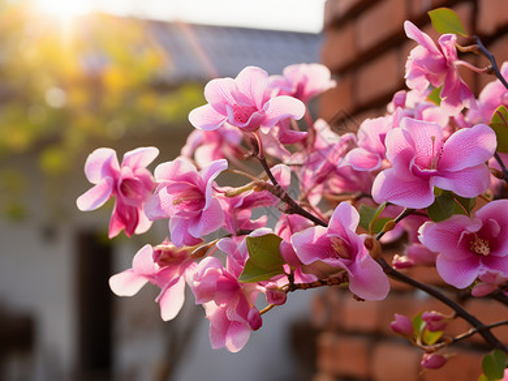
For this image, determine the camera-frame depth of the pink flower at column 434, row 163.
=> roughly 70.0 cm
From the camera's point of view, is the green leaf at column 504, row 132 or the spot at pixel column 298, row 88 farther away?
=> the spot at pixel column 298, row 88
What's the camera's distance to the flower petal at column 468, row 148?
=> roughly 68.9 cm
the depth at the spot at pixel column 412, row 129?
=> roughly 69.5 cm
